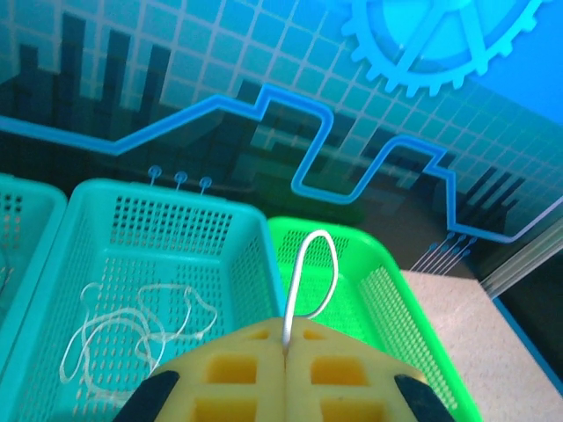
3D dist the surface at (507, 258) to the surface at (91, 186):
92.5 cm
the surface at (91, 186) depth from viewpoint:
43.9 cm
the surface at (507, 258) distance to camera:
85.3 cm
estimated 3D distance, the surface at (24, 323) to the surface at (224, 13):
35.9 cm
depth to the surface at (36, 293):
31.6 cm
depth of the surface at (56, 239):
36.6 cm
